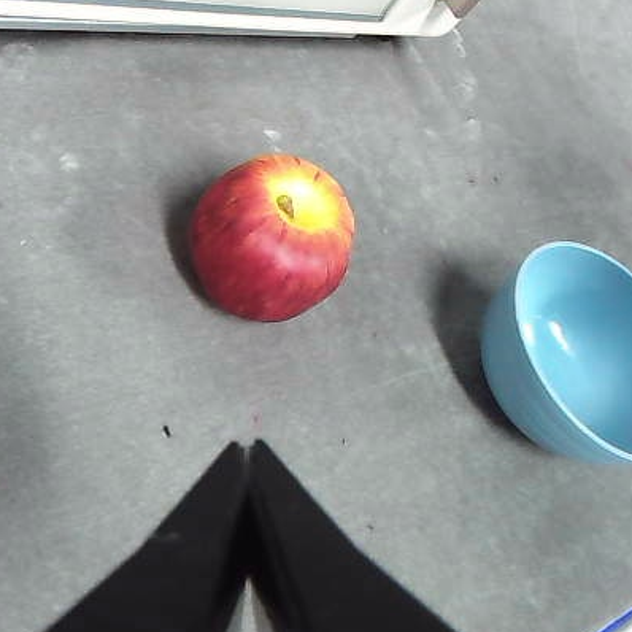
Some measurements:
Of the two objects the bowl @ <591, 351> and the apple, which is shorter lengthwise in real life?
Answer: the apple
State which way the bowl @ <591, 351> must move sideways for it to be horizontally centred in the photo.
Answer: left
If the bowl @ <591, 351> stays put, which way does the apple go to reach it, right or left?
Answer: right
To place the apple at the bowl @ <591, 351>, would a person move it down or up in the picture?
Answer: down
